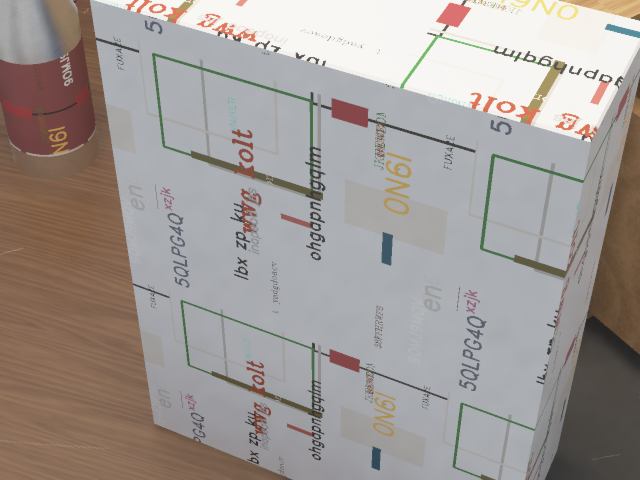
more distant: pixel x=486, y=66 or pixel x=303, y=432 ... Pixel x=303, y=432.
more distant: pixel x=241, y=175 or pixel x=227, y=365 ... Pixel x=227, y=365.
more distant: pixel x=349, y=300 or pixel x=591, y=390 ... Pixel x=591, y=390.
